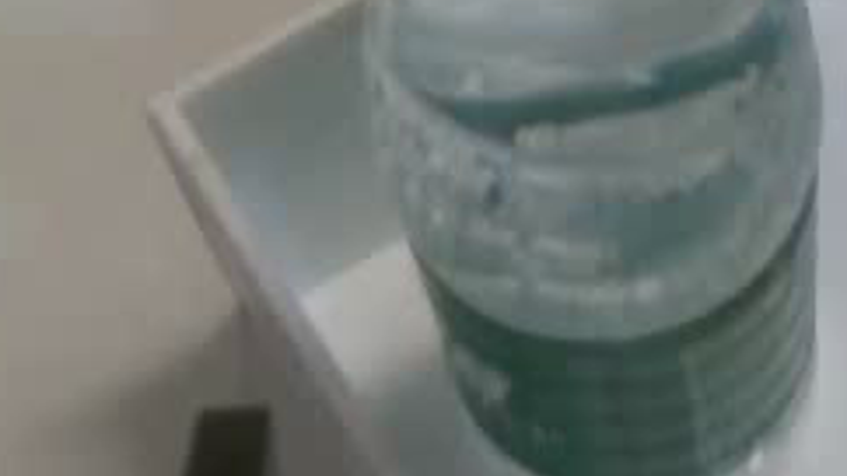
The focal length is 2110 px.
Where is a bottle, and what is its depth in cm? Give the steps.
Pixel: (589, 22)
Opposite edges: (373, 109), (815, 54)
Span in pixels = sqrt((815 - 373)^2 + (109 - 54)^2) = 445 px
Actual span ≈ 5.6 cm
Distance = focal length * actual span / span in pixels = 2110 * 5.6 / 445 = 26.6 cm
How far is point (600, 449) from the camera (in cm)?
31.5
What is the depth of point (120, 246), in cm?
41.3
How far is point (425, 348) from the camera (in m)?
0.388
